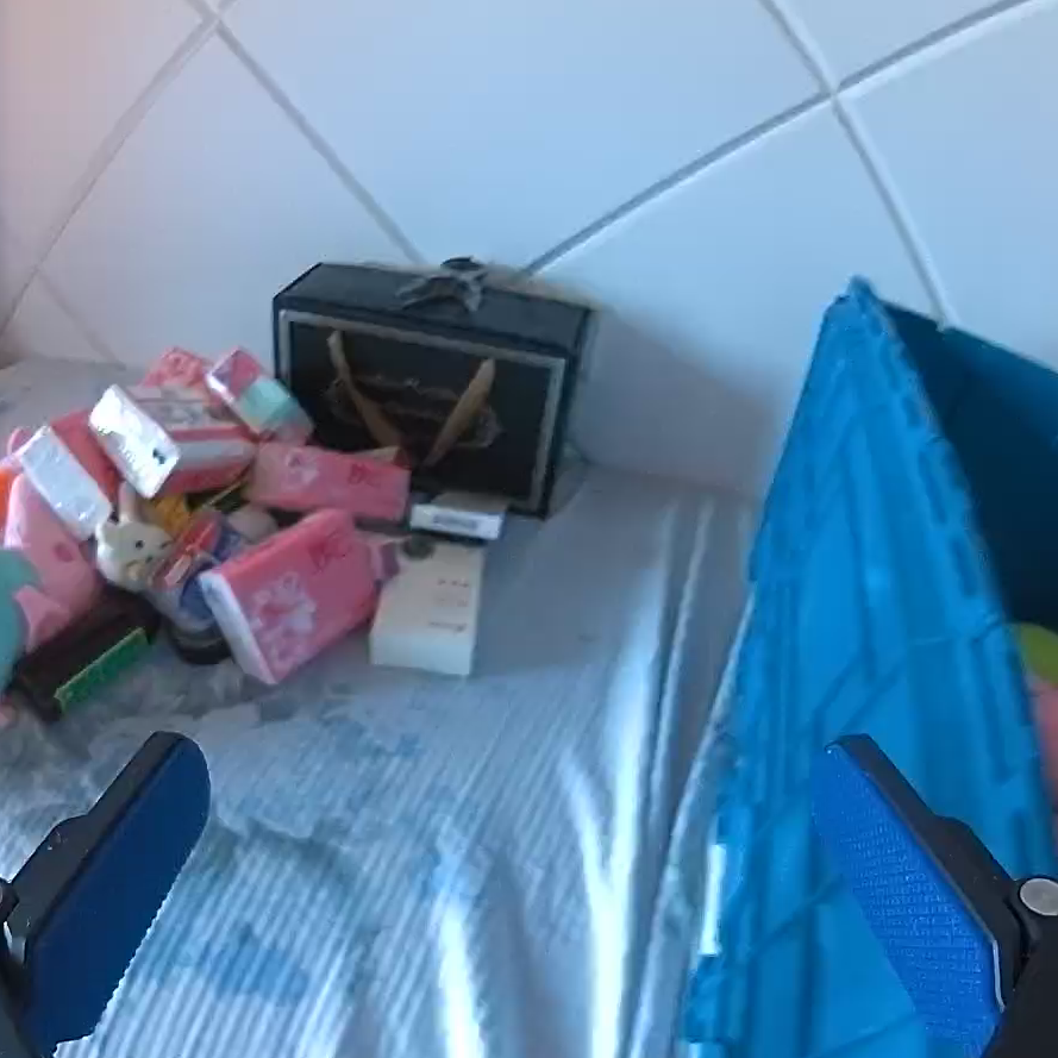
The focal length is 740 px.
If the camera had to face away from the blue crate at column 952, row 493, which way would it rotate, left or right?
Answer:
left
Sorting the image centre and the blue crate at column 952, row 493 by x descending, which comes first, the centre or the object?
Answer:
the object
